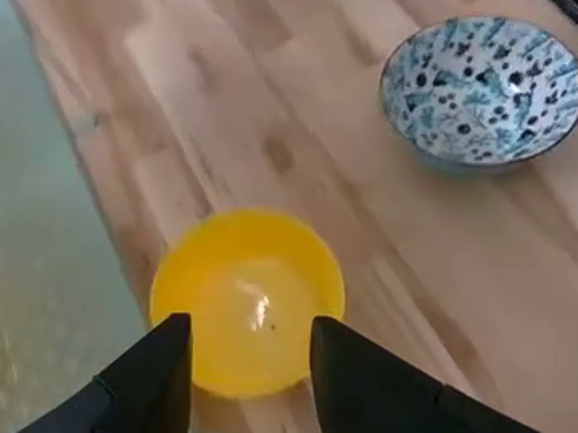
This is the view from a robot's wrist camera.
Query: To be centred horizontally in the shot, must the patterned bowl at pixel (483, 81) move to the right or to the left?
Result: left
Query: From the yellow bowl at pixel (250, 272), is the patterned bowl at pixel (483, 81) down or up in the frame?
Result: up
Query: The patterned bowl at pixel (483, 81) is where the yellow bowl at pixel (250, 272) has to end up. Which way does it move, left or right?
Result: right
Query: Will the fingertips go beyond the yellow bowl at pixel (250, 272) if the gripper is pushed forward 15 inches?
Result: yes
